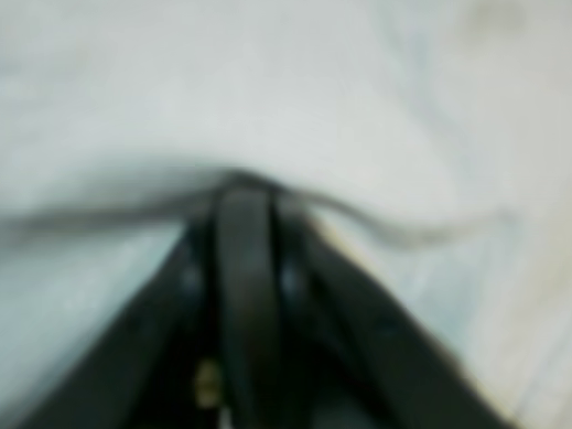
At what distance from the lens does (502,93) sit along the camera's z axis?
110 millimetres

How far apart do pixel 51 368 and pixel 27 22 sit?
0.191 ft

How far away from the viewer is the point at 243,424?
0.09 m

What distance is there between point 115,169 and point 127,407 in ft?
0.16

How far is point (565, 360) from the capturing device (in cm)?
11.3

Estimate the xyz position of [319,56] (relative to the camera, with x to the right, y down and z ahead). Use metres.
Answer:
(0.006, -0.027, 0.108)

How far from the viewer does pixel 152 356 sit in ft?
0.25

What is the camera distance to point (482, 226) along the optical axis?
112mm

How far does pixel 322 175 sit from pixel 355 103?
0.01 meters

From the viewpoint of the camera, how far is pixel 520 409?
0.367ft

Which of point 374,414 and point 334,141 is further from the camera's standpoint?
point 334,141

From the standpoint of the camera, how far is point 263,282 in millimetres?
90

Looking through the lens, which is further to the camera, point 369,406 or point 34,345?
point 34,345

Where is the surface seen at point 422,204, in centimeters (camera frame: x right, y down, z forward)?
(2.5, -0.1, 11.1)

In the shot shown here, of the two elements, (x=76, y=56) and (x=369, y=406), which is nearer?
(x=369, y=406)

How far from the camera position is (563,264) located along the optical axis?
0.370 feet

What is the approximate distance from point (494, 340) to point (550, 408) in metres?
0.02

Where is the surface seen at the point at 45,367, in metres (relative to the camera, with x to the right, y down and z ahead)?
(-0.043, 0.027, 0.103)

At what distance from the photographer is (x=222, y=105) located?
106 millimetres

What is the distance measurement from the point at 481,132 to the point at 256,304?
5.2 centimetres

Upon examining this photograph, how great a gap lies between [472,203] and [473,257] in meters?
0.01
